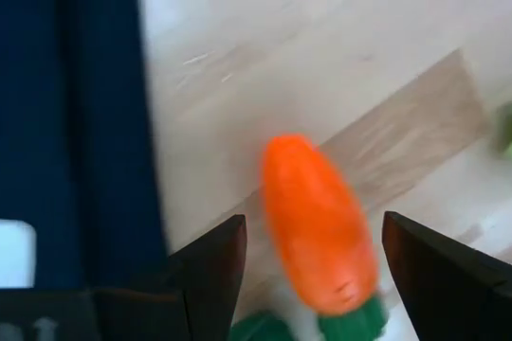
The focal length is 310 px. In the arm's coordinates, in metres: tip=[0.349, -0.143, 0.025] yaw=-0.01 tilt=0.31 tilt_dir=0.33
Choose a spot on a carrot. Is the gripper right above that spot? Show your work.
Carrot: at (317, 232)
Going straight down, the gripper lands at: (312, 227)
Offset right in the picture ~ -0.001 m
Offset up in the picture ~ 0.001 m
Picture right, in the arm's axes = (cos(yaw), sin(yaw)) = (cos(-0.01), sin(-0.01)) = (1.000, -0.010)
Picture up, in the arm's axes = (-sin(yaw), cos(yaw)) = (0.010, 1.000)
Move = offset right * picture right + offset up * picture up = -0.001 * (1.000, -0.010) + 0.001 * (0.010, 1.000) = (-0.001, 0.001) m
Goal = tip + move = (0.349, -0.143) + (-0.001, 0.001) = (0.348, -0.142) m
Distance to move = sqrt((-0.001)**2 + 0.001**2) = 0.001 m
Lined up (within 0.02 m)? 0.001 < 0.02, so yes
